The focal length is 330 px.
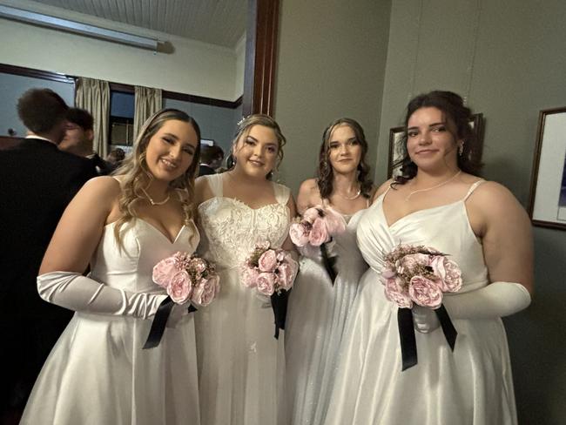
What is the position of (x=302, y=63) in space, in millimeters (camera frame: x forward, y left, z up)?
(2453, -147, 1122)

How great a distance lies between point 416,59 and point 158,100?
4.31m

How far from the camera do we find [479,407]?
1.20 meters

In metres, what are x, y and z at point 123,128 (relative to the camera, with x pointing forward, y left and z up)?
(5.45, 2.67, 1.40)

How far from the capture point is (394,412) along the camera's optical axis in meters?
1.24

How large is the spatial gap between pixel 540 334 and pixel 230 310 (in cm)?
159

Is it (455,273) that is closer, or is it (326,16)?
(455,273)

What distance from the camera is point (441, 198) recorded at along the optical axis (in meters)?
1.37

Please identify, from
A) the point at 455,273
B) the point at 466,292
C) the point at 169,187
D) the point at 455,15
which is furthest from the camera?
the point at 455,15

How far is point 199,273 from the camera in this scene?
1288mm

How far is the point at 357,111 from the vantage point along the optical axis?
2.68 metres

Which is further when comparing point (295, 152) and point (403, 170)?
point (295, 152)

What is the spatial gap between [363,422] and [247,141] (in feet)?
4.57

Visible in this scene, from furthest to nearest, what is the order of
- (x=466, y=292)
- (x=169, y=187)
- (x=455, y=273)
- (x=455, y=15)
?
(x=455, y=15) → (x=169, y=187) → (x=466, y=292) → (x=455, y=273)

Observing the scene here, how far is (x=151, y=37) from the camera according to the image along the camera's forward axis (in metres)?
5.06

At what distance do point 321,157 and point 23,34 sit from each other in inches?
205

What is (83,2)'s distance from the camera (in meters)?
4.37

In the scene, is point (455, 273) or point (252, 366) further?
point (252, 366)

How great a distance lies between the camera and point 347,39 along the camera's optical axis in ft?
8.44

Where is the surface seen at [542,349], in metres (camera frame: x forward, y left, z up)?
(1.67, -1.32, -0.70)

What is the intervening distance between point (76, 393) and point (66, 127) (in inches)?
47.7

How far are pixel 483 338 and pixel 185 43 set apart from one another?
5.77 meters

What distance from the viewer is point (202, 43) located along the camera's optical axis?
5.45 metres
